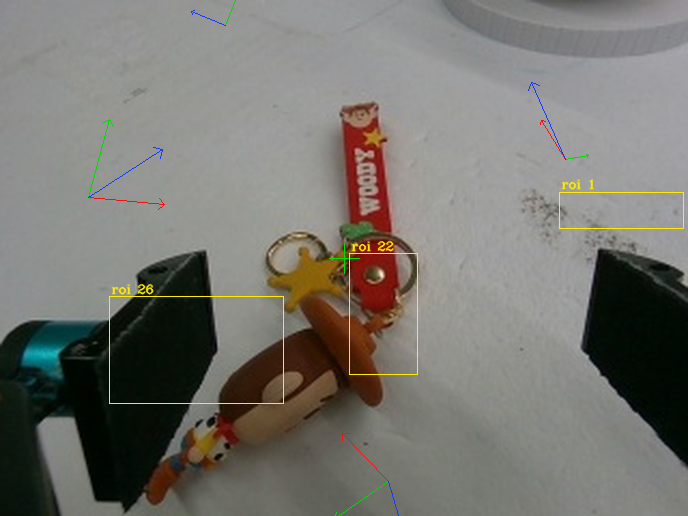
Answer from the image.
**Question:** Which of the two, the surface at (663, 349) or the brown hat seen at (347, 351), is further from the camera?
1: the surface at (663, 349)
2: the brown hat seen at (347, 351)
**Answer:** 2

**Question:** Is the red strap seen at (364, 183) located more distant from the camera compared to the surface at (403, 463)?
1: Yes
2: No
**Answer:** 1

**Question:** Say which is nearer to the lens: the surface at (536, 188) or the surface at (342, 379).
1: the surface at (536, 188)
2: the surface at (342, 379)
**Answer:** 2

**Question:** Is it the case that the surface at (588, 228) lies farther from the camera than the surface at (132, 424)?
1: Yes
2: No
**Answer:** 1

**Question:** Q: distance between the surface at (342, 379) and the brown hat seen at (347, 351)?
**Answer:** 1.0 centimeters

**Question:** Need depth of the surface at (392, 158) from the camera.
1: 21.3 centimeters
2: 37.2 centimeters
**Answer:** 1

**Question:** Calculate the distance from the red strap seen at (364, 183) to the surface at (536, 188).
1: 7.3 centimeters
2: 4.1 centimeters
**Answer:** 1

